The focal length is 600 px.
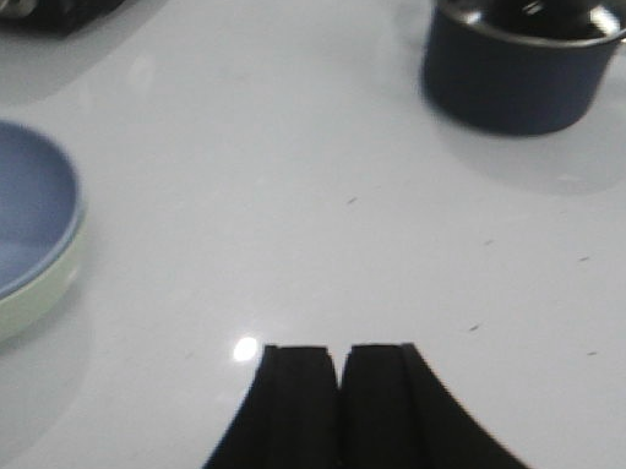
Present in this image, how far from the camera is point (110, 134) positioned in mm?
510

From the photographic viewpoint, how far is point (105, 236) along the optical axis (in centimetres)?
42.5

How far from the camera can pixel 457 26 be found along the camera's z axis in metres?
0.48

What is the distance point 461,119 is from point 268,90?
0.18 m

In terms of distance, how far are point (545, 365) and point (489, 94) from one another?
239mm

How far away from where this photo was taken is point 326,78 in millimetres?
585

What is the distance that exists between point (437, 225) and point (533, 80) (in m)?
0.15

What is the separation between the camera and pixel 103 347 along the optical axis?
0.36 meters

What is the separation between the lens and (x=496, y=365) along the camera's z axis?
0.36m

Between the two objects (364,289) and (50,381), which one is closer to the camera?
(50,381)

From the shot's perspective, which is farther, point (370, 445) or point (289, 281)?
point (289, 281)

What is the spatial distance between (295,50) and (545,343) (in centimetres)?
39.2

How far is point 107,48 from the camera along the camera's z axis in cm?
60.4

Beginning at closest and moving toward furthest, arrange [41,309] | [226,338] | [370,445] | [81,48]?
[370,445] < [41,309] < [226,338] < [81,48]

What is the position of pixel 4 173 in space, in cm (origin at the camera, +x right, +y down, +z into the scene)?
(-19.5, -3.9, 39.0)

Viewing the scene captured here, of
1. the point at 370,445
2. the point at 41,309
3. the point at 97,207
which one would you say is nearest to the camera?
the point at 370,445

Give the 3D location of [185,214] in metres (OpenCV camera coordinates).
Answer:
(-0.093, -0.014, 0.443)

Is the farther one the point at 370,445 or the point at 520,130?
the point at 520,130

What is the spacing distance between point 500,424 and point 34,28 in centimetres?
53.6

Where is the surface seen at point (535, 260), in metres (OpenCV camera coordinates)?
(0.157, 0.018, 0.423)

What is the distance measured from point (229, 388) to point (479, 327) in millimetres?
159

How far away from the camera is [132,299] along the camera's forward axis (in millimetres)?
387

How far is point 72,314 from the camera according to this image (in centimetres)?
37.8
